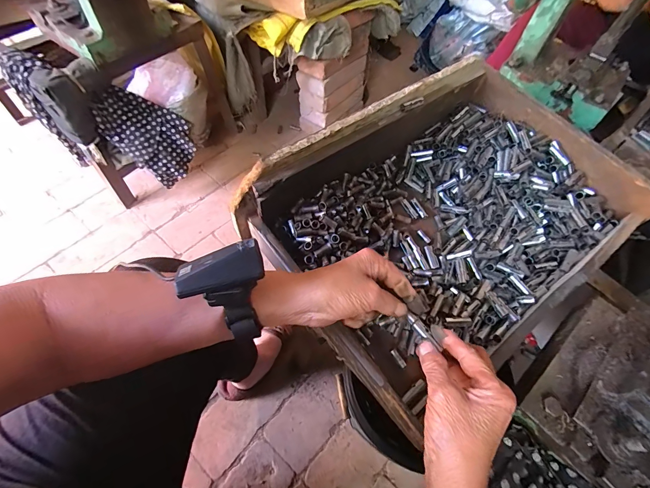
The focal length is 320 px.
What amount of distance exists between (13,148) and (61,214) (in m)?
0.362

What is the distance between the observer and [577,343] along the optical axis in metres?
0.397

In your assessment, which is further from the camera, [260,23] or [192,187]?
[192,187]

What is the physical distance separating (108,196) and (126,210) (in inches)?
3.35

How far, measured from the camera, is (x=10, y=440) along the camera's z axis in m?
0.294

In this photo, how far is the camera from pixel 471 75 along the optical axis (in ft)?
1.737

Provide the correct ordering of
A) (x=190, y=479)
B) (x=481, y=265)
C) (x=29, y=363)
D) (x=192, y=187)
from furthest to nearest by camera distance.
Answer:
(x=192, y=187)
(x=190, y=479)
(x=481, y=265)
(x=29, y=363)

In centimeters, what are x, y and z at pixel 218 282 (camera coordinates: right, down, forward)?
(-8.4, 3.1, 26.1)

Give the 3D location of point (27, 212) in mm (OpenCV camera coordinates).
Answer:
(-843, -89, 939)

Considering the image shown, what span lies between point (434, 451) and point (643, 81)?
1.013 m

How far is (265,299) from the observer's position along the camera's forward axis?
294 millimetres

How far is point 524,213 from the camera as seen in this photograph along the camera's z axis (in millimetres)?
489

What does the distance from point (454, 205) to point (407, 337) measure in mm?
237

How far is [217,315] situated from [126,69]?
793mm

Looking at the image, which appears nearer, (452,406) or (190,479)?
(452,406)

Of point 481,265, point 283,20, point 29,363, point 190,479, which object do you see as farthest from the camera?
point 283,20

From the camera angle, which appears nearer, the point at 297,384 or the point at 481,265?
the point at 481,265

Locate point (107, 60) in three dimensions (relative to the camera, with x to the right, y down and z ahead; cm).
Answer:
(-46.8, -39.6, 71.1)

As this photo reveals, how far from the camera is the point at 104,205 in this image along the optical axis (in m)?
0.964

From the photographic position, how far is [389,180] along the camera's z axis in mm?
543

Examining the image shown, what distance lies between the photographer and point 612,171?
472 millimetres

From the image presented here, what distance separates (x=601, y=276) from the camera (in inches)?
19.78

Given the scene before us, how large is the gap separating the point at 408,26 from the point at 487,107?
131.9 cm
